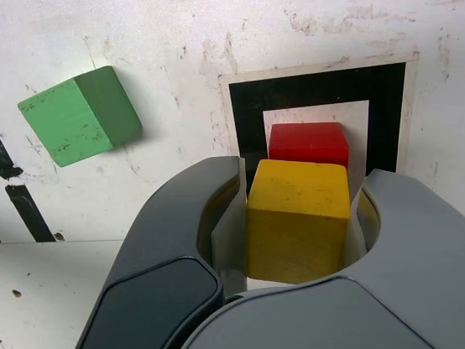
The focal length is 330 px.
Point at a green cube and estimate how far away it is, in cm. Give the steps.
Pixel: (84, 117)
Opposite edges: (40, 138), (126, 95)
Span in pixels = sqrt((126 - 40)**2 + (138 - 95)**2) = 96 px
Real span ~ 5.5 cm
Depth = focal length * real span / span in pixels = 330 * 5.5 / 96 = 18.9 cm
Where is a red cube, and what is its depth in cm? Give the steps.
Pixel: (319, 143)
Opposite edges: (270, 136), (348, 146)
Span in pixels = sqrt((348 - 270)**2 + (146 - 136)**2) = 79 px
Real span ~ 4.2 cm
Depth = focal length * real span / span in pixels = 330 * 4.2 / 79 = 17.5 cm
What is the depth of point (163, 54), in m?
0.190
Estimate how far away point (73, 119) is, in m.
0.174
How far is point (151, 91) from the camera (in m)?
0.202
